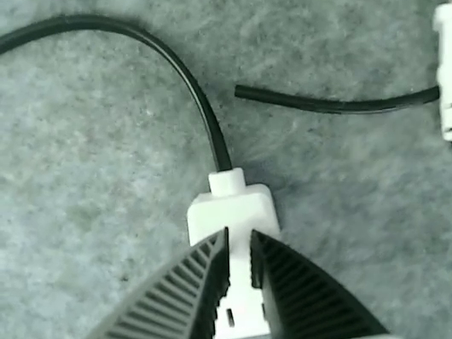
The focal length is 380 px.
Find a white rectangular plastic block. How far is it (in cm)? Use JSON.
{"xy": [243, 208], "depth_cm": 11.6}
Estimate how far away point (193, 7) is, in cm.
11.1
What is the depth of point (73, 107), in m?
0.119
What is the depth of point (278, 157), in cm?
12.2
